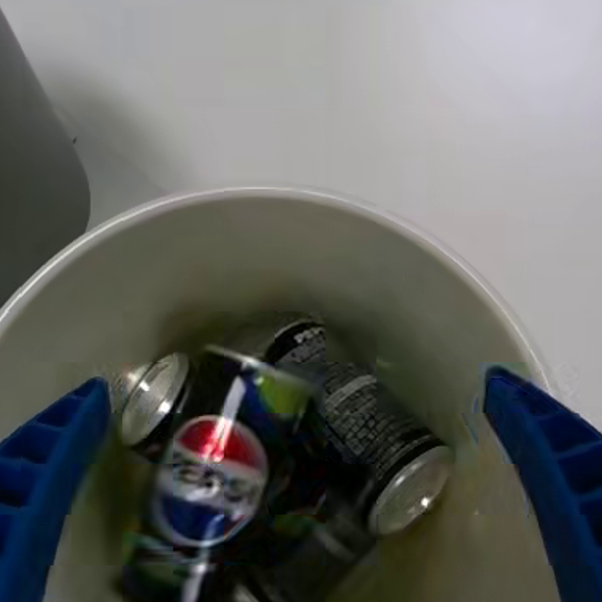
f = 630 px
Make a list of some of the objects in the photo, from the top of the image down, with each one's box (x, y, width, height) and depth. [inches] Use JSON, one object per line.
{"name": "black pepsi can", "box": [264, 319, 189, 216], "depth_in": 10.8}
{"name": "black pepsi can", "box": [119, 353, 75, 109], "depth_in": 12.1}

